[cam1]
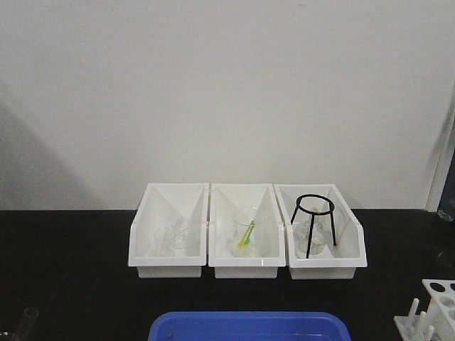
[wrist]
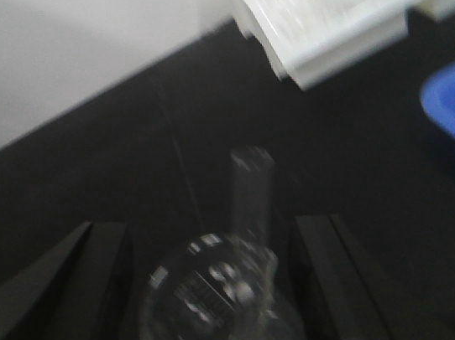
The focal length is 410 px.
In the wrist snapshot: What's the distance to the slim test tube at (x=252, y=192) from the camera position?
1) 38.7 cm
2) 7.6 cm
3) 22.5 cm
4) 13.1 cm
3)
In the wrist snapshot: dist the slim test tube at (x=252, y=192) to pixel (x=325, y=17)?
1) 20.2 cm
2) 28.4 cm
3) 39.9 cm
3)
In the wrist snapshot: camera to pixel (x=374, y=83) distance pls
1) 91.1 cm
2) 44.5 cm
2)
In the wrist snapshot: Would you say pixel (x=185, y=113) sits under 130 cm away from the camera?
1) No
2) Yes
2)
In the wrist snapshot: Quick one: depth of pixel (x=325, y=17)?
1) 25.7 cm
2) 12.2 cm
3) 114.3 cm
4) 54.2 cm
4)
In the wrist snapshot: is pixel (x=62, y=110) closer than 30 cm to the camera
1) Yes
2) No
2)
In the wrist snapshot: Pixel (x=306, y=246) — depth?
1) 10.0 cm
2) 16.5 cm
1)
